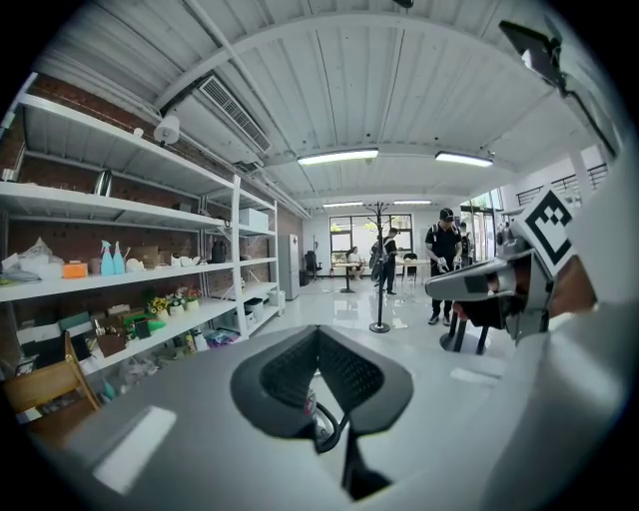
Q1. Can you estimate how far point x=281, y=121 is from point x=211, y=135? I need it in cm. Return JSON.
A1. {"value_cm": 89.0}

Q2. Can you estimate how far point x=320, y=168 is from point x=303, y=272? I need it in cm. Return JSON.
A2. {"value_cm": 307.6}

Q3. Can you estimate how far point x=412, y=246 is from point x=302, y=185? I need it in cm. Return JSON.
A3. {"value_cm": 465.7}

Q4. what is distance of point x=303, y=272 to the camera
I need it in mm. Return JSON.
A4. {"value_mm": 4765}

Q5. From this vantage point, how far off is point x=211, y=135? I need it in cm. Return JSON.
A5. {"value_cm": 123.2}

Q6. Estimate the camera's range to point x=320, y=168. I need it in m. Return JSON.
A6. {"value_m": 2.907}

